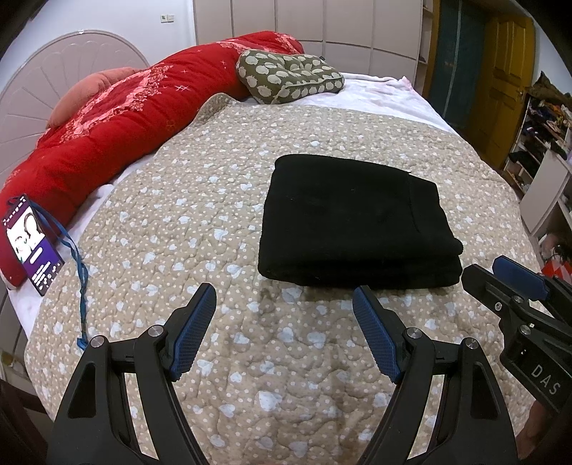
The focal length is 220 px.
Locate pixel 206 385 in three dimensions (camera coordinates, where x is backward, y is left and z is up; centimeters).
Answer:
(-13.9, 6.2, -12.2)

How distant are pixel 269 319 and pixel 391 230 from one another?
136mm

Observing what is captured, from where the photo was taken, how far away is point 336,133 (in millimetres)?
395

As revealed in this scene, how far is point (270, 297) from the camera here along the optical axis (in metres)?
0.193

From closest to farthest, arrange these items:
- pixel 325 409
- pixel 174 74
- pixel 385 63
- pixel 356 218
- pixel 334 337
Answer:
pixel 325 409 < pixel 334 337 < pixel 356 218 < pixel 174 74 < pixel 385 63

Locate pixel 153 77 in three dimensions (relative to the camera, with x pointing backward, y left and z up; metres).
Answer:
(-0.411, 0.354, 0.429)

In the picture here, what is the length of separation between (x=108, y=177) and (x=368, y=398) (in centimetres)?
52.0

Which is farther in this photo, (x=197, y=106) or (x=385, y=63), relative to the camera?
(x=385, y=63)

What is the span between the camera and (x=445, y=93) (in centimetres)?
195.5

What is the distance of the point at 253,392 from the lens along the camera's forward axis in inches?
5.43

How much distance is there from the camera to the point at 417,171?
32.9cm

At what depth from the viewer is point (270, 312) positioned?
185 mm

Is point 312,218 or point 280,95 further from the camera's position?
point 280,95

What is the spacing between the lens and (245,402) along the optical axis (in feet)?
0.432

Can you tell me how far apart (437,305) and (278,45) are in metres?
1.262

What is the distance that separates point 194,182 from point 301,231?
0.219m

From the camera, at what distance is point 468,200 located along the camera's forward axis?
27.7 cm
